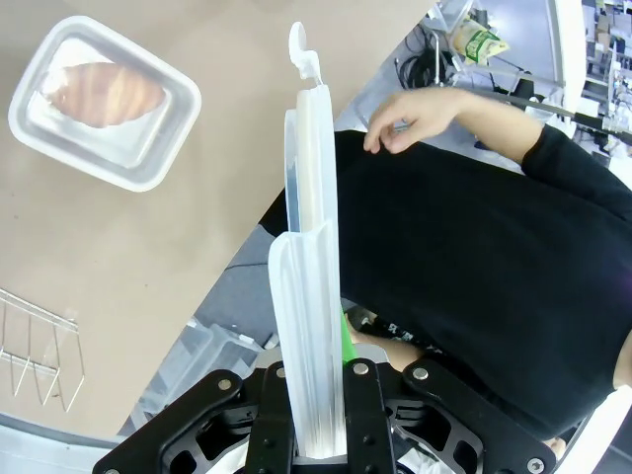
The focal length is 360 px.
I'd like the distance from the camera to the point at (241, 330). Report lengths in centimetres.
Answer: 187.4 cm.
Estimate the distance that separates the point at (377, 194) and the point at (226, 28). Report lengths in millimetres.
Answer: 352 mm.
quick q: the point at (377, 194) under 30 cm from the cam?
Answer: No.
